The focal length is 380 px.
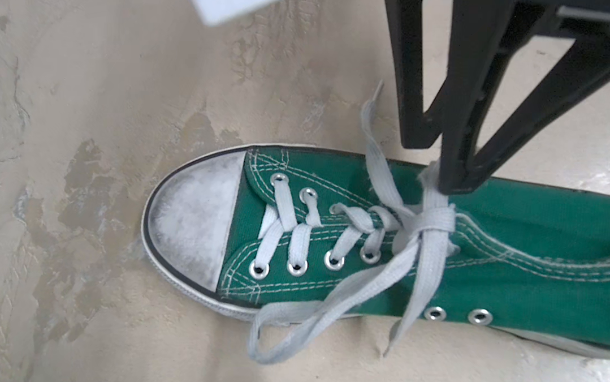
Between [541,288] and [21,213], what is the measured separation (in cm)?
31.5

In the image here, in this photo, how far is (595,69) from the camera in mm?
119

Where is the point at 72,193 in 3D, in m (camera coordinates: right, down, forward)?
(-0.160, 0.003, 0.260)

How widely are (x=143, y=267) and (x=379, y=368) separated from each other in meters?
0.150

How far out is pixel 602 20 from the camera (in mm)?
108

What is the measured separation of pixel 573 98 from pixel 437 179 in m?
0.051

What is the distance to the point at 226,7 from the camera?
0.294 ft

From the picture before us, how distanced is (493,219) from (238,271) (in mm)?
118

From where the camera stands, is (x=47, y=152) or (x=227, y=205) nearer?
(x=227, y=205)

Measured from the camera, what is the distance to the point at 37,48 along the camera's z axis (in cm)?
31.2

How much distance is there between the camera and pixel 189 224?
18.8 centimetres

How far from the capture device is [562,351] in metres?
0.175

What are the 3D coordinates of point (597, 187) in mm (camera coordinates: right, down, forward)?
(151, -1, 197)

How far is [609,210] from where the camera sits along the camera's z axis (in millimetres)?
159

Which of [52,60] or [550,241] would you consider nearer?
[550,241]

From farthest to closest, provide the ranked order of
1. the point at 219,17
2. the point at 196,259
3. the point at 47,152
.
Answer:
the point at 47,152 > the point at 196,259 > the point at 219,17

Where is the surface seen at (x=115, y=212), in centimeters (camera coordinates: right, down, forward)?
(-12.5, 1.4, 24.9)

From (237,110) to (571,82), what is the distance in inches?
7.28

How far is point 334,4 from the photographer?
0.877ft

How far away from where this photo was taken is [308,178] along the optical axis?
195 millimetres

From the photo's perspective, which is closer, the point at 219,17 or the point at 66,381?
the point at 219,17

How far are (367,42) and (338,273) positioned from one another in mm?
150

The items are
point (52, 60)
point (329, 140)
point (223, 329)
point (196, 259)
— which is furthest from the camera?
point (52, 60)
